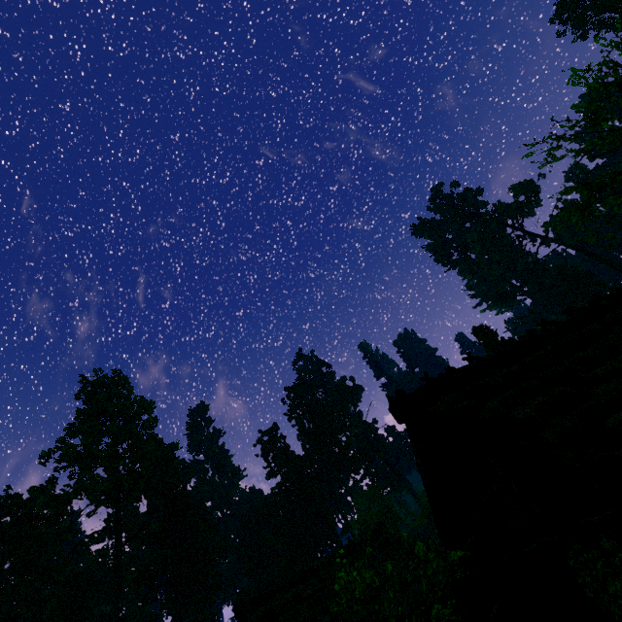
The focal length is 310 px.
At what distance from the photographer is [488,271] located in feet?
252

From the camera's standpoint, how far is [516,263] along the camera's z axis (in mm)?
77875

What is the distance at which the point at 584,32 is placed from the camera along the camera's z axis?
54969 mm

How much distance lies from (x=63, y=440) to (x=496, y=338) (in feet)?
231

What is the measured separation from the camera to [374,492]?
57.5 meters

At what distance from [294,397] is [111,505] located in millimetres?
36592

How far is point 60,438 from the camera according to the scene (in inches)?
2004

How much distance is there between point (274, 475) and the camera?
215 ft

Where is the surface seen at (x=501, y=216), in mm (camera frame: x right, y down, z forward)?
(42880, -21385, 70188)

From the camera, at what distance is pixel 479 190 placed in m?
79.9

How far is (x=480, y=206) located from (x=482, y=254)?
17314mm

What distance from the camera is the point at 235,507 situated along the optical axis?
77.2 meters

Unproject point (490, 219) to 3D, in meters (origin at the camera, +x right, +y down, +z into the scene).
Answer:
(41.98, -21.50, 72.81)

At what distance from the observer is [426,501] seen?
49.3 m

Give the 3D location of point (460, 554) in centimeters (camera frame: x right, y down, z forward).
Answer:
(335, 547, 699)

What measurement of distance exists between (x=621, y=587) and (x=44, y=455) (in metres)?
60.2
